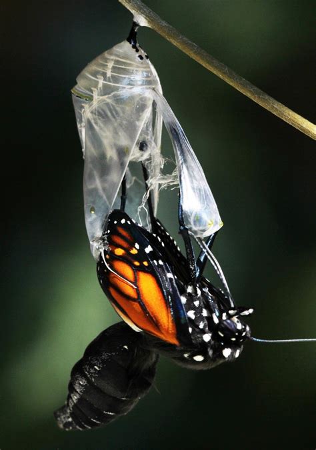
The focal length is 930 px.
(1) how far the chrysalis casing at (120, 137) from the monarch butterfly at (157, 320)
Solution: 24 millimeters
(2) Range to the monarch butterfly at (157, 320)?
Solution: 116 millimeters
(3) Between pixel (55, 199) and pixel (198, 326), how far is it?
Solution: 59 millimeters
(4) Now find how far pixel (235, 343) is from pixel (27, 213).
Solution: 59 millimeters
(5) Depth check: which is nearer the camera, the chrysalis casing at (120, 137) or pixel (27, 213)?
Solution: The chrysalis casing at (120, 137)
